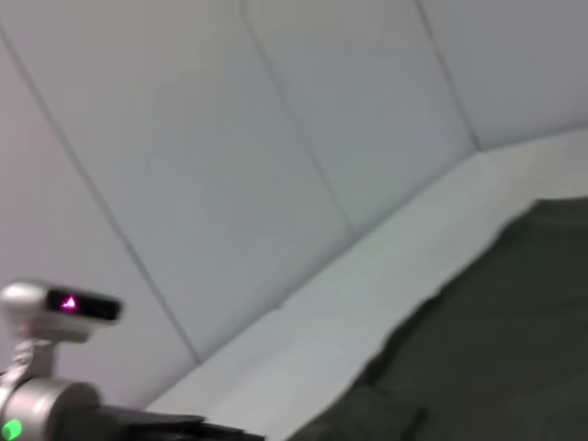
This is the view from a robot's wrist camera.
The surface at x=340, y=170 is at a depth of 1.108 metres.
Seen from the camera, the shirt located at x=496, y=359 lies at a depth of 0.524 metres.
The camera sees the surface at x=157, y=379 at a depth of 0.932 metres.
